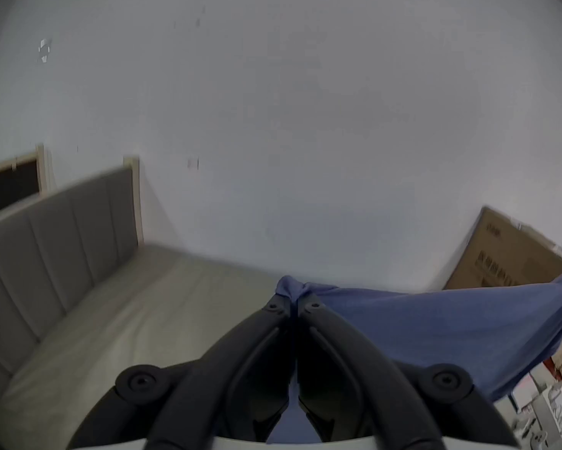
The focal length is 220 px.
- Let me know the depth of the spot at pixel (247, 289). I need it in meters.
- 0.779 meters
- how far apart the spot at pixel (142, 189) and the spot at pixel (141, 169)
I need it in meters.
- 0.084 meters
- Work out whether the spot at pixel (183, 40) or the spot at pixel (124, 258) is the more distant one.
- the spot at pixel (124, 258)
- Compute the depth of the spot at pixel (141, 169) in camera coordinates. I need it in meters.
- 0.764 meters
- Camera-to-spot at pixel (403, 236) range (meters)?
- 0.792 meters
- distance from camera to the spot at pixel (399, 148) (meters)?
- 0.652 meters
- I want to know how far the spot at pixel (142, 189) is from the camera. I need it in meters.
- 0.801 meters
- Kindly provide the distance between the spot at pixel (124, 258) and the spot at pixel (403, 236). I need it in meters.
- 1.139 meters
